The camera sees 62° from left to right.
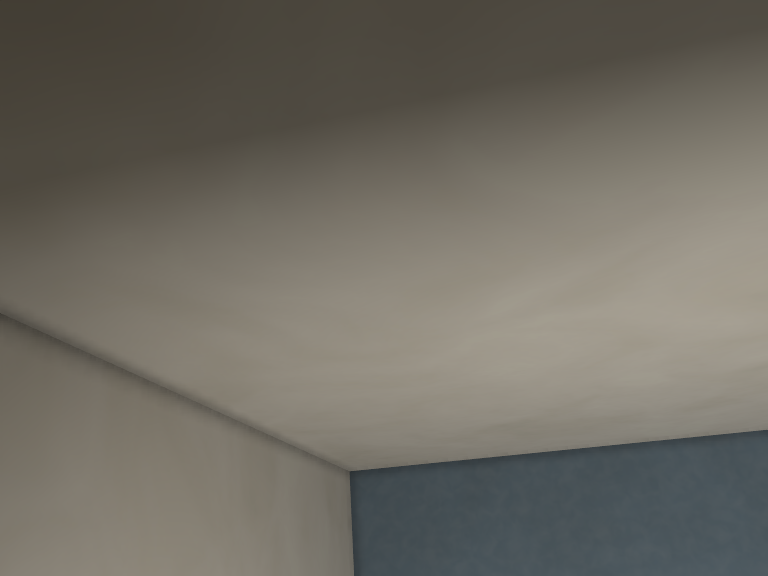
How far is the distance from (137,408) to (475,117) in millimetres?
874

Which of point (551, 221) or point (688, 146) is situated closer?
point (688, 146)

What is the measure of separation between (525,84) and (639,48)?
0.087m

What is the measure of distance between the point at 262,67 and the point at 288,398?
100.8 centimetres

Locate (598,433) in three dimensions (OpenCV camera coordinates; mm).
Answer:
(702, 476, 2085)

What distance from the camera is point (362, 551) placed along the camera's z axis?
7.823ft

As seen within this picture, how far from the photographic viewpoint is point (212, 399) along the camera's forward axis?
4.449 ft

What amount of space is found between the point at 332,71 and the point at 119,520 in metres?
0.881

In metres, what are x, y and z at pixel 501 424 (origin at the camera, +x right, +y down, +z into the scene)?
(0.338, 0.392, 1.831)

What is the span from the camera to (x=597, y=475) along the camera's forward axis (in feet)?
7.587

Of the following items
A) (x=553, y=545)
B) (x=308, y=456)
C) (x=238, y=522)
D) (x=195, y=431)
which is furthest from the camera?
(x=553, y=545)

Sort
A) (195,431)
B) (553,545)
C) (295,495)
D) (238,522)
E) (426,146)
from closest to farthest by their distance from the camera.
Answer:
(426,146), (195,431), (238,522), (295,495), (553,545)

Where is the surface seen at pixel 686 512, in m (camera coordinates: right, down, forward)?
(1.049, 0.778, 2.208)

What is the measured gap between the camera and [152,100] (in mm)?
502

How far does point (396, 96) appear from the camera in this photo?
51.7 centimetres

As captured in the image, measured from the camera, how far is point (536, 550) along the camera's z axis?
2.262 metres

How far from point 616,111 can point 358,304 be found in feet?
1.550

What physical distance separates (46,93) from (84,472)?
2.260ft

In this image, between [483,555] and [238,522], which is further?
[483,555]

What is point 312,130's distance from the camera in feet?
1.802

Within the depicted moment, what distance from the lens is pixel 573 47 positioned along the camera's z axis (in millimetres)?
480

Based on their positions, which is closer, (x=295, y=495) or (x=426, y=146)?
(x=426, y=146)

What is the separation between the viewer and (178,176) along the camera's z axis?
59.9 centimetres
